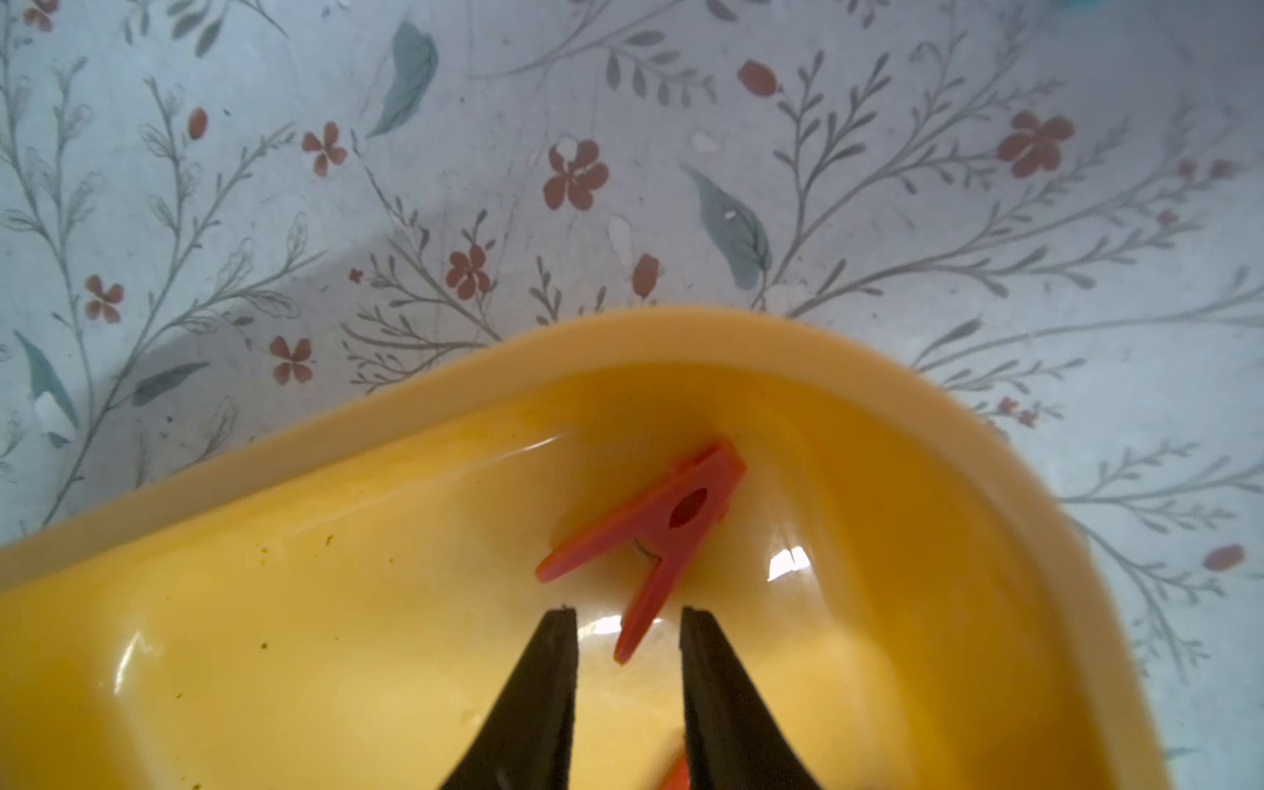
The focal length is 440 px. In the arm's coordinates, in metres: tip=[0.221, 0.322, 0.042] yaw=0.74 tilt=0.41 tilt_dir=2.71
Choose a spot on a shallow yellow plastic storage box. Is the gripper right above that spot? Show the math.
Shallow yellow plastic storage box: pixel (274, 623)
Where the gripper would land: (642, 589)
Error right in the picture ≈ -0.110 m
Error up in the picture ≈ -0.018 m
Picture right, in the arm's axes = (cos(yaw), sin(yaw)) = (cos(0.74), sin(0.74)) = (0.738, 0.674)
Picture up, in the arm's axes = (-sin(yaw), cos(yaw)) = (-0.674, 0.738)
Move = error right × picture right + error up × picture up = -0.110 × (0.738, 0.674) + (-0.018) × (-0.674, 0.738) = (-0.069, -0.087) m
Target = tip + move = (0.221, 0.322) + (-0.069, -0.087) = (0.152, 0.235) m
Distance to move = √((-0.069)² + (-0.087)²) = 0.111 m
Lined up (within 0.02 m)? 0.111 ≥ 0.02, so no
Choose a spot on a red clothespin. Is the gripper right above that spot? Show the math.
Red clothespin: pixel (669, 517)
Where the gripper would land: (642, 589)
Error right in the picture ≈ 0.007 m
Error up in the picture ≈ 0.019 m
Picture right, in the arm's axes = (cos(yaw), sin(yaw)) = (cos(0.74), sin(0.74)) = (0.738, 0.674)
Picture up, in the arm's axes = (-sin(yaw), cos(yaw)) = (-0.674, 0.738)
Move = error right × picture right + error up × picture up = 0.007 × (0.738, 0.674) + 0.019 × (-0.674, 0.738) = (-0.008, 0.019) m
Target = tip + move = (0.221, 0.322) + (-0.008, 0.019) = (0.213, 0.341) m
Distance to move = √((-0.008)² + 0.019²) = 0.021 m
Lined up (within 0.02 m)? 0.021 ≥ 0.02, so no
